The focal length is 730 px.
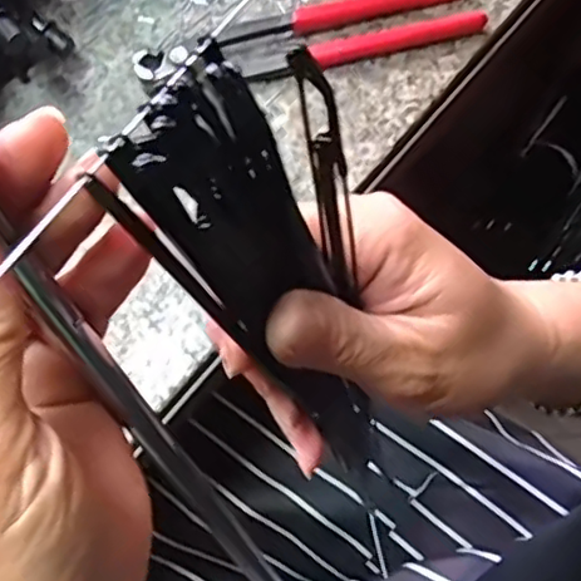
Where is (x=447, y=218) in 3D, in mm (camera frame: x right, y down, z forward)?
(217, -100, 1027)

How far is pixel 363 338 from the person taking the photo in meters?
0.196

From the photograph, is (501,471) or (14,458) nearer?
(14,458)

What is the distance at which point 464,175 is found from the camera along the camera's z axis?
101.9 centimetres

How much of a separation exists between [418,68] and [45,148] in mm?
309

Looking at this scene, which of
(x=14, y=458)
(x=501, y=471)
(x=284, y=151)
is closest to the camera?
(x=14, y=458)

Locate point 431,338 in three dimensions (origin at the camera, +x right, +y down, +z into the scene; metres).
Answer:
(0.039, 0.013, 0.207)

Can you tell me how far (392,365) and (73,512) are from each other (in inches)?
3.68

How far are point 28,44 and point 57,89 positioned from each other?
0.158 feet

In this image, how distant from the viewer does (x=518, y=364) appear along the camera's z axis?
9.14 inches

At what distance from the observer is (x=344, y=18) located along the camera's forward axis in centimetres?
42.3

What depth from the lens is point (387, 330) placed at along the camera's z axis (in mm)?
201

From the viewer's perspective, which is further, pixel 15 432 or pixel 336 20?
pixel 336 20

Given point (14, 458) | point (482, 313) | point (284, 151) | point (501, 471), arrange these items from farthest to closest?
point (501, 471) > point (284, 151) > point (482, 313) > point (14, 458)

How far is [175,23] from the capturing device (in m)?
0.424

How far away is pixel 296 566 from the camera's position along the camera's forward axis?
476 millimetres

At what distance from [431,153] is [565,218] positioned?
20.4 cm

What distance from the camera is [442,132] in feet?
3.309

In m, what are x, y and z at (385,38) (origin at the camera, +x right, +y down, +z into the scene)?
(0.054, -0.144, 0.416)

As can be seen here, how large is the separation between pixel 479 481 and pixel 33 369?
345 mm

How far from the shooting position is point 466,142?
1014 millimetres

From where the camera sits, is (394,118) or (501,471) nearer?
(394,118)

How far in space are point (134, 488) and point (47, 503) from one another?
0.048 meters
